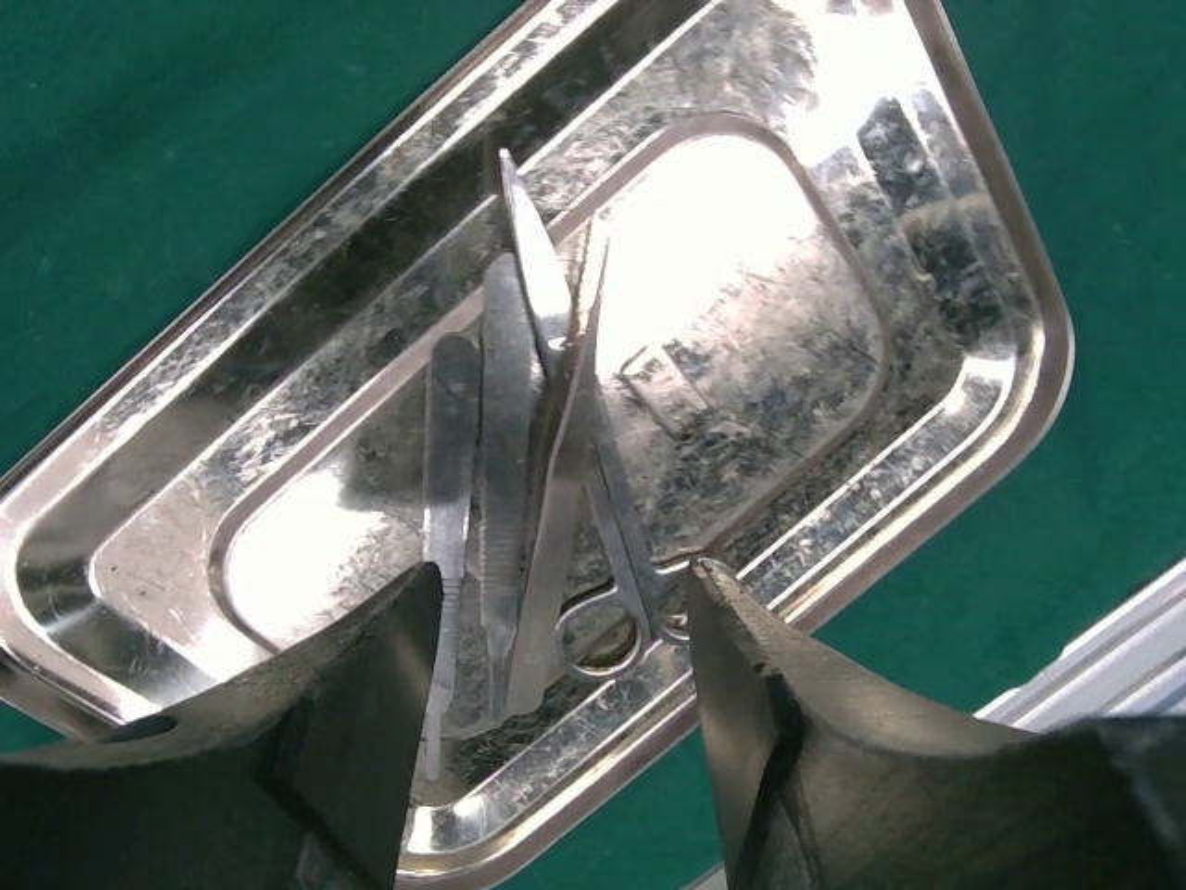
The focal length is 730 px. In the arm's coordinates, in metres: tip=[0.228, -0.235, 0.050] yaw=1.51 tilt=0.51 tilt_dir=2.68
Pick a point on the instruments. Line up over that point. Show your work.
Instruments: pixel (527, 427)
Spot straight below the gripper: (542, 504)
Offset right in the image ≈ -0.003 m
Offset up in the image ≈ 0.020 m
Image right, in the arm's axes = (cos(yaw), sin(yaw)) = (cos(1.51), sin(1.51)) = (0.061, 0.998)
Image up, in the arm's axes = (-sin(yaw), cos(yaw)) = (-0.998, 0.061)
Move = offset right * image right + offset up * image up = -0.003 * (0.061, 0.998) + 0.020 * (-0.998, 0.061) = (-0.020, -0.002) m
Goal = tip + move = (0.228, -0.235) + (-0.020, -0.002) = (0.208, -0.237) m
Length of the move = sqrt((-0.020)^2 + (-0.002)^2) = 0.02010 m
Already lined up (within 0.02 m)? 0.02010 >= 0.02, so no
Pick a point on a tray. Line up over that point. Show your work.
Tray: pixel (986, 277)
Spot straight below the gripper: (542, 504)
Offset right in the image ≈ 0.115 m
Offset up in the image ≈ 0.053 m
Image right, in the arm's axes = (cos(yaw), sin(yaw)) = (cos(1.51), sin(1.51)) = (0.061, 0.998)
Image up, in the arm's axes = (-sin(yaw), cos(yaw)) = (-0.998, 0.061)
Move = offset right * image right + offset up * image up = 0.115 * (0.061, 0.998) + 0.053 * (-0.998, 0.061) = (-0.046, 0.118) m
Goal = tip + move = (0.228, -0.235) + (-0.046, 0.118) = (0.182, -0.117) m
Length of the move = sqrt((-0.046)^2 + 0.118^2) = 0.127 m
Already lined up (within 0.02 m)? 0.127 >= 0.02, so no
